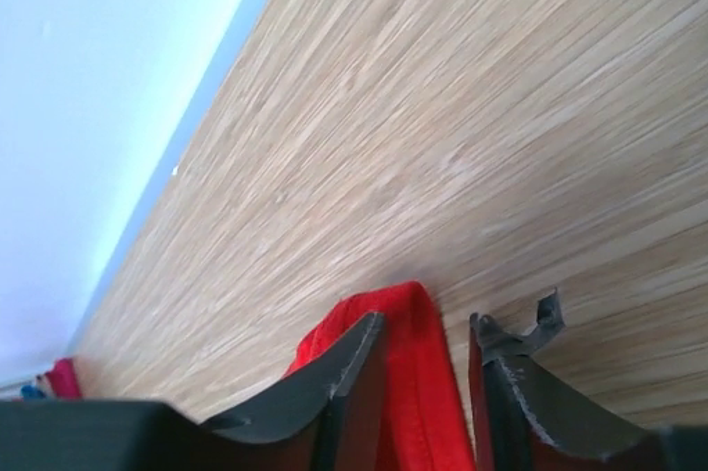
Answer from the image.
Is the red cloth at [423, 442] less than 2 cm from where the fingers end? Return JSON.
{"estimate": false}
